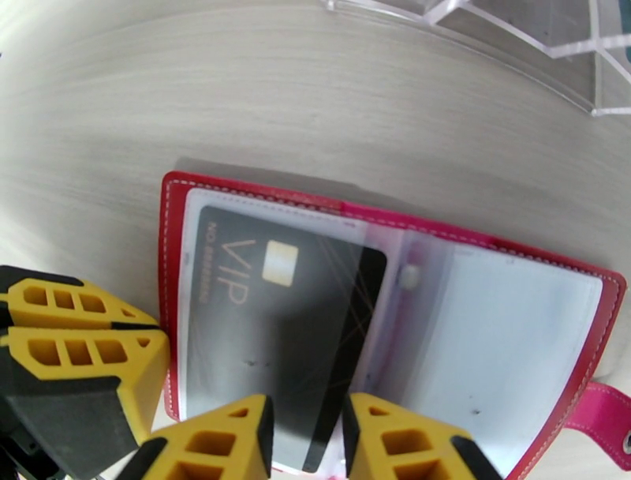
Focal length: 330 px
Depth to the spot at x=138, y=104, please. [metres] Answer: 0.102
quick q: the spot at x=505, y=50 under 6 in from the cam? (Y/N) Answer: Y
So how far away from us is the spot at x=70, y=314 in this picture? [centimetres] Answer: 8.3
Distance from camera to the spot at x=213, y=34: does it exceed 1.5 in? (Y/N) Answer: Y
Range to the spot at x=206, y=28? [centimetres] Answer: 9.1
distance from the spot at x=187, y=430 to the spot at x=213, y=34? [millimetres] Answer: 118
